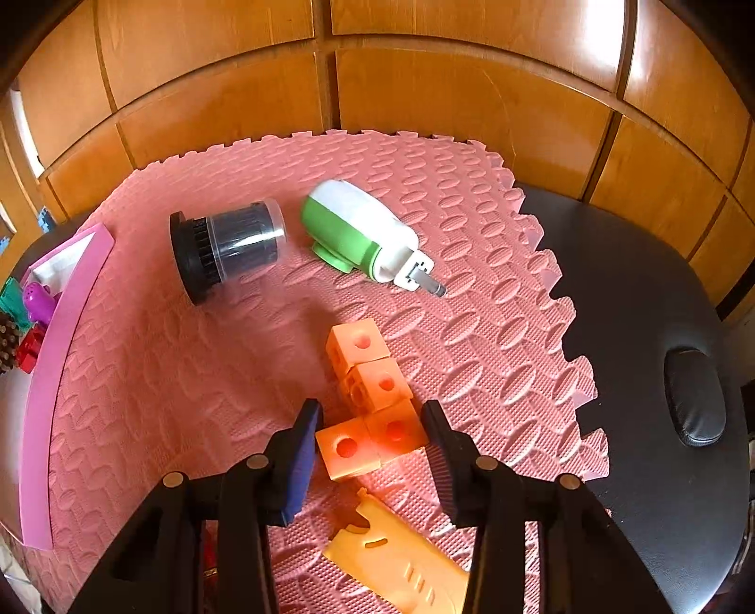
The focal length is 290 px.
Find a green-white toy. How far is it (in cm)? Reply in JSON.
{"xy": [355, 231], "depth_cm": 13.0}
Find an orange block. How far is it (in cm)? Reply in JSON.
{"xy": [397, 431], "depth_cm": 10.4}
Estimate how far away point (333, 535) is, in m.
0.096
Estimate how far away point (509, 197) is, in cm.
22.7
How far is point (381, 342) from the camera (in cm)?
12.5
